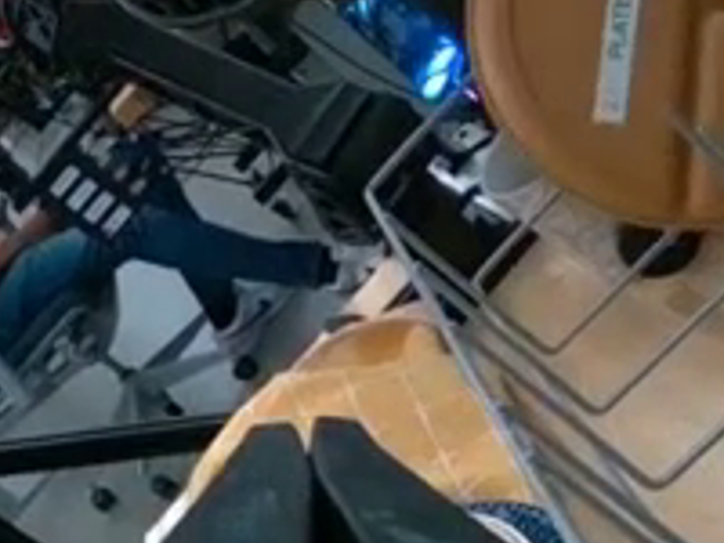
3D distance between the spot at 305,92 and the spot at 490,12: 0.255 m
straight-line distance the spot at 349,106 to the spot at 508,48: 0.238 m
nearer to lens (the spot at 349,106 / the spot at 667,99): The spot at 667,99
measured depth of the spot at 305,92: 0.763 m
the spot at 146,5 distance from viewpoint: 0.622 m
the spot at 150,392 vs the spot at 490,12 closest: The spot at 490,12
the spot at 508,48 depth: 0.529 m
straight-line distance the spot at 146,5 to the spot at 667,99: 0.271 m
